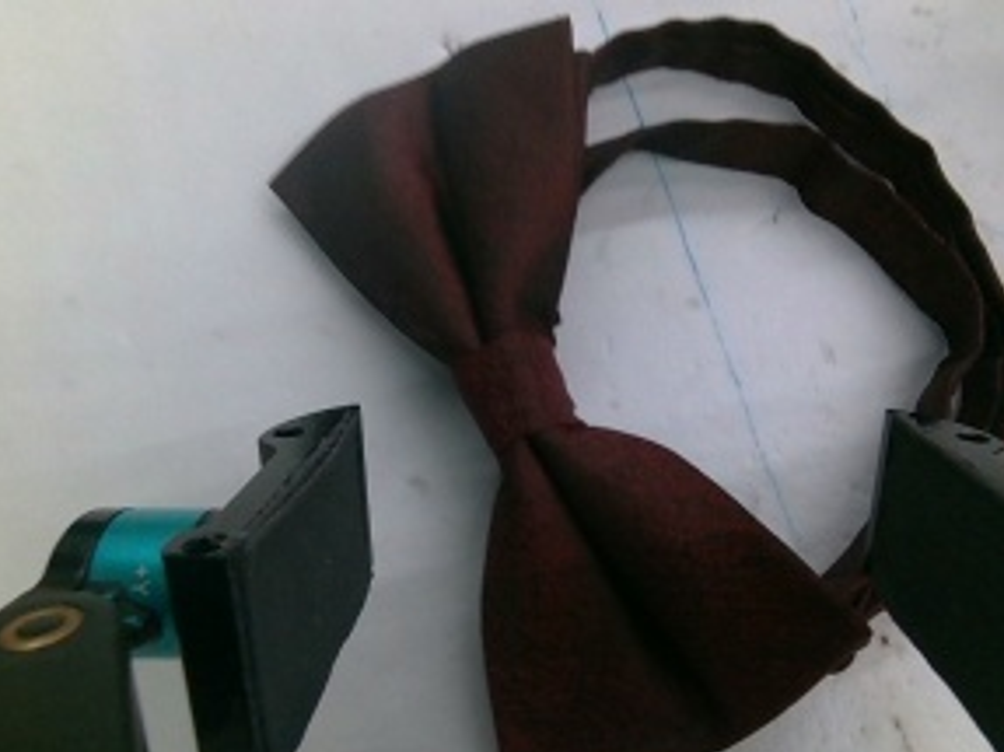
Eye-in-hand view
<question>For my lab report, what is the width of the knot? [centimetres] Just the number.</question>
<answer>1.3</answer>
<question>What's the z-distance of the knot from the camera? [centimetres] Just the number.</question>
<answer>10.2</answer>
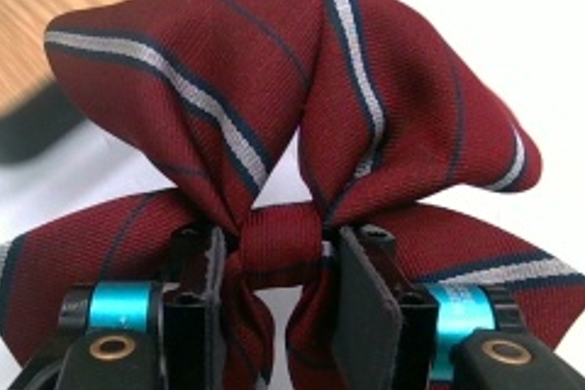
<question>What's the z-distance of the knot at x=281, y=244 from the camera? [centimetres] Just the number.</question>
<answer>9.2</answer>
